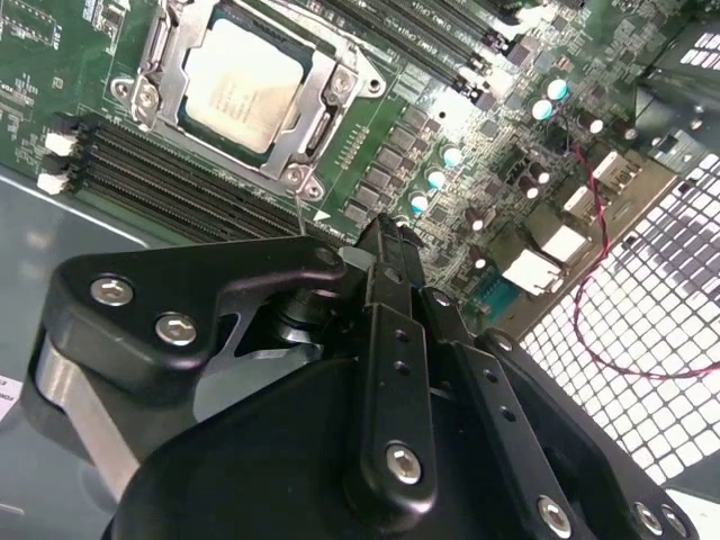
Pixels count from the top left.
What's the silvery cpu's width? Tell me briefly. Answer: About 4.8 cm across.
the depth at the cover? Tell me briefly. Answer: About 18.7 cm.
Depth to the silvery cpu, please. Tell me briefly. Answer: Close to 18.2 cm.
